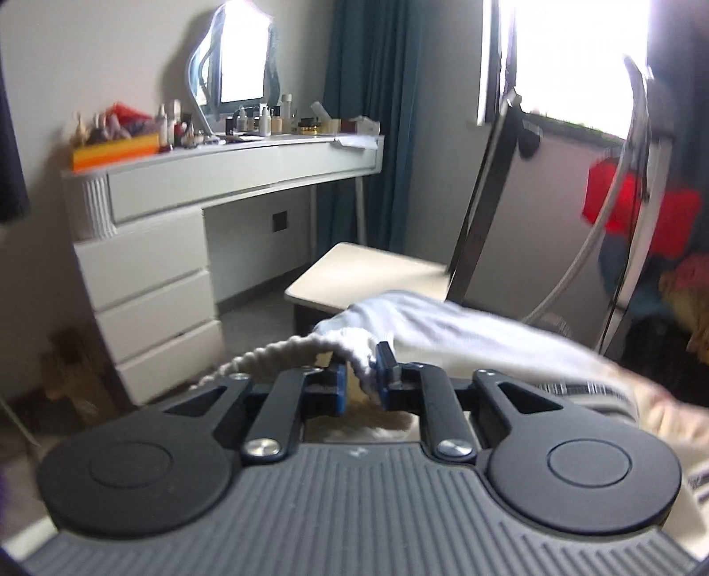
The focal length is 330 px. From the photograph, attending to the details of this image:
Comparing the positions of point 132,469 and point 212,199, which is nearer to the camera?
point 132,469

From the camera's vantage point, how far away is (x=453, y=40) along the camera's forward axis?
3.800 feet

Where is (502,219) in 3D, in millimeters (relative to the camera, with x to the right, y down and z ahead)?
(620, -257, 1326)

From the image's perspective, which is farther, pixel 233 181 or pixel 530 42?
pixel 530 42

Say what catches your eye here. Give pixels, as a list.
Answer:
- cream ribbed knit garment (349,344)

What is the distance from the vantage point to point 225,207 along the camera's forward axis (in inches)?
51.58

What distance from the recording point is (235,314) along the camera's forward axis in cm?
143.4

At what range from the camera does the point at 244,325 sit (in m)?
1.37

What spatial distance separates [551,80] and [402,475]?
1.55 m

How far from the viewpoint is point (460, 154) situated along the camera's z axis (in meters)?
1.34

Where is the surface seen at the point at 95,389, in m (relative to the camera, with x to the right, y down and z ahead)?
(-0.838, 0.352, 0.747)

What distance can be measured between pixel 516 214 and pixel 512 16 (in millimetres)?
943

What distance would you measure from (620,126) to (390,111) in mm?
1018

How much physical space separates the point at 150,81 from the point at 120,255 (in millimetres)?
903

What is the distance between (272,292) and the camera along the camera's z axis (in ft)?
5.36

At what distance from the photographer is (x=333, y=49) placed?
1.39 m

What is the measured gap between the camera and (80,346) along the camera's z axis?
0.79m

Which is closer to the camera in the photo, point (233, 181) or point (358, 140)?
point (233, 181)
